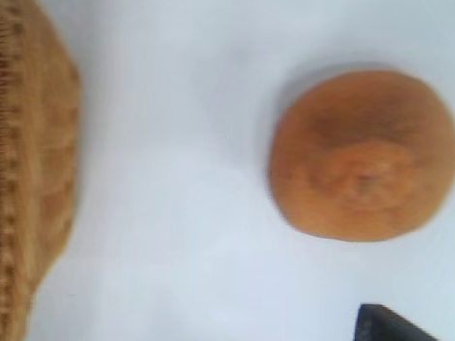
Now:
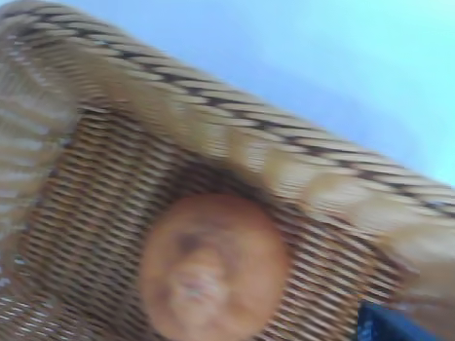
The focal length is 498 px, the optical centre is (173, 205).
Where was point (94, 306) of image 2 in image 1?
out of view
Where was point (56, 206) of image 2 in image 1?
out of view
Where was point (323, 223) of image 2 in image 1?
out of view
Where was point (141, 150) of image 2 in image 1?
out of view
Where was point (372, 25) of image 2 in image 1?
out of view
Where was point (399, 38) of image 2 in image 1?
out of view
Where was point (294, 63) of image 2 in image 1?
out of view
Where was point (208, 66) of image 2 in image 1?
out of view
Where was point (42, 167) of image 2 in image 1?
out of view
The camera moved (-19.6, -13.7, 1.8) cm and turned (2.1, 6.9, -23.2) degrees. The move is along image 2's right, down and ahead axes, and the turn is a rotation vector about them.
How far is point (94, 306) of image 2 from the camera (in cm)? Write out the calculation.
In image 1: out of view, so can't triangulate
Depth: about 31.1 cm
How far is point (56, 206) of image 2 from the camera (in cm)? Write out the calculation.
In image 1: out of view, so can't triangulate
Depth: about 31.3 cm
